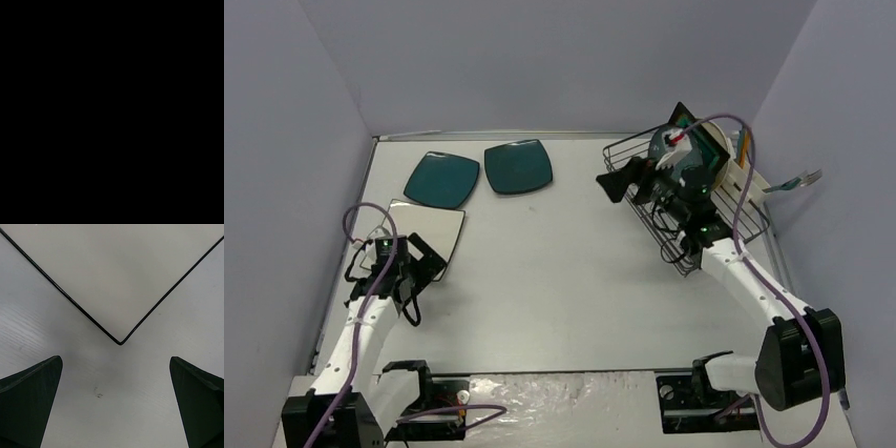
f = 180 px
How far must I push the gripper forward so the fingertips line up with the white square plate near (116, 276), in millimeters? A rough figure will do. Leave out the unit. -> 101
